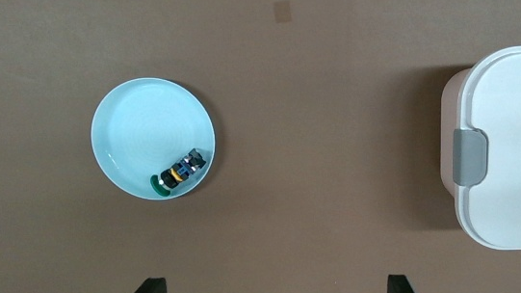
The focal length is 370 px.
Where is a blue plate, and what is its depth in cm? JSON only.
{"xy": [149, 120], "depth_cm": 56.8}
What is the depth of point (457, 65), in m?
0.548
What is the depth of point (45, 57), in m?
0.552
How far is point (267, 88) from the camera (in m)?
0.557
